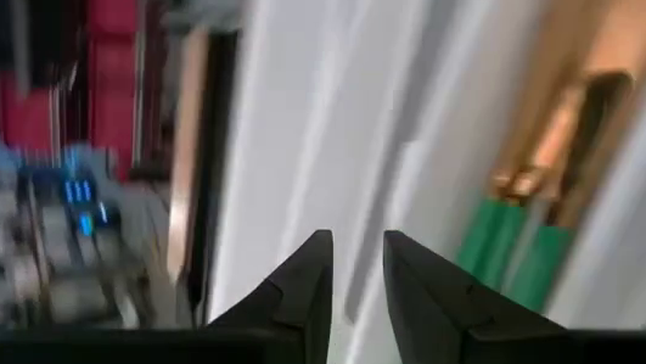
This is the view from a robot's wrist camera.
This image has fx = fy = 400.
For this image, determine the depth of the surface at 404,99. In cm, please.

About 18.9 centimetres

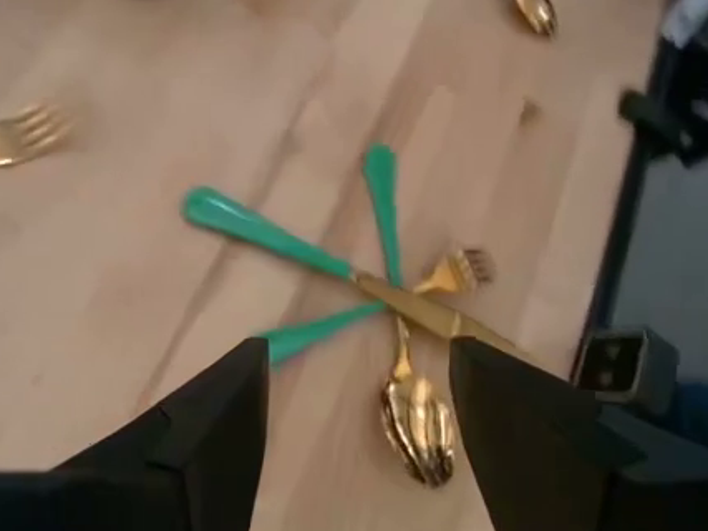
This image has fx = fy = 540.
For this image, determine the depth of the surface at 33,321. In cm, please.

About 24.9 centimetres

